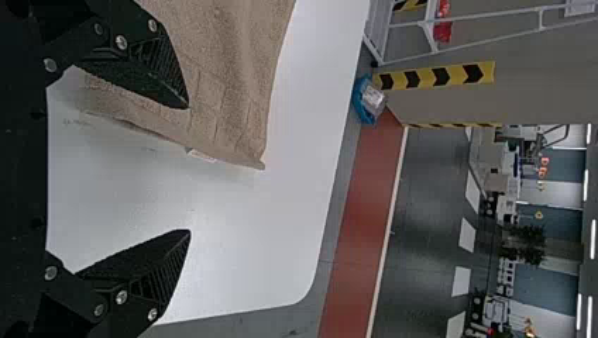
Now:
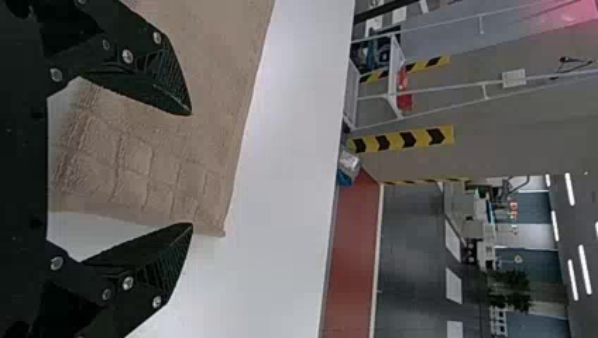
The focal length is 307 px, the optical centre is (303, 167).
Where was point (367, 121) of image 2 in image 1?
[397, 54]
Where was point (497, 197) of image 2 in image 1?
[527, 152]
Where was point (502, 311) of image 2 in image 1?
[512, 263]
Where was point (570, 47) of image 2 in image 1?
out of view
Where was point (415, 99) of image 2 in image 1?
[455, 28]
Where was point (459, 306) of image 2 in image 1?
[470, 254]
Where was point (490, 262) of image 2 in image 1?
[508, 216]
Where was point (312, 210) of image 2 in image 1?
[322, 113]
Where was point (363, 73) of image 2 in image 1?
[397, 1]
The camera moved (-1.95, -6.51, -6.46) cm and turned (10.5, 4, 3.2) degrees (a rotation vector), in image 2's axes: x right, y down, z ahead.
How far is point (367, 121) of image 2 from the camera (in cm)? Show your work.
In image 1: (397, 54)
Lens distortion: small
Corrected for the turn = (397, 54) rotated by (-10.5, -4, -3.2) degrees = (366, 112)
Disparity in y = 112 - 121 = -9 px, too small to triangulate
Estimated depth: about 243.9 cm
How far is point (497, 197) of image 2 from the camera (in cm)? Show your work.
In image 1: (527, 152)
Lens distortion: small
Corrected for the turn = (527, 152) rotated by (-10.5, -4, -3.2) degrees = (497, 196)
Disparity in y = 196 - 197 = -1 px, too small to triangulate
Estimated depth: about 985.9 cm
